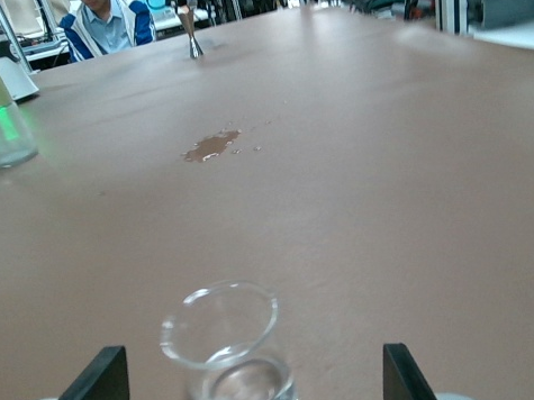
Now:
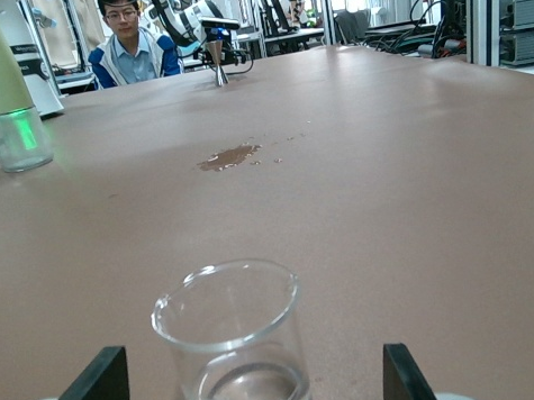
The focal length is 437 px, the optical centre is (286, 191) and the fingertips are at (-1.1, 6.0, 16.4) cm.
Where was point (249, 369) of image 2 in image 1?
[243, 365]
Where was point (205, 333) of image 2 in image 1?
[202, 344]
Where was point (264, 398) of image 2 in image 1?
[257, 387]
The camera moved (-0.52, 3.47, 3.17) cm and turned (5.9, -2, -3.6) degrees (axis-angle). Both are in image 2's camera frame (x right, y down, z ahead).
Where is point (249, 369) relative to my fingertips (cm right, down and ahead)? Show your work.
Match in image 1: (243, 365)
Lens distortion: small
Without the rotation = (243, 365) rotated by (-5.9, 2, 3.6) degrees = (244, 416)
Parallax in y = 416 - 369 = 47 px
Pixels from centre = 416 - 191 = 225 px
Depth = (focal length · move down - pixels from centre · move ahead) / parallax = (437 · 3.47 - 225 · 3.17) / 47 = (1516.39 - 713.25) / 47 = 803.14 / 47 = 17.1 cm
Right of the camera = (x - centre x) · depth / focal length = (249 - 286) · 17.1 / 437 = -1.4 cm
Down from the camera = (y - centre y) · depth / focal length = (369 - 191) · 17.1 / 437 = 7.0 cm
Offset = (right, down, depth) - fingertips = (-1.4, 7.0, 17.1) - (-1.1, 6.0, 16.4) = (-0.3, 1.0, 0.7) cm
Would the fingertips close on that exact spot? maybe
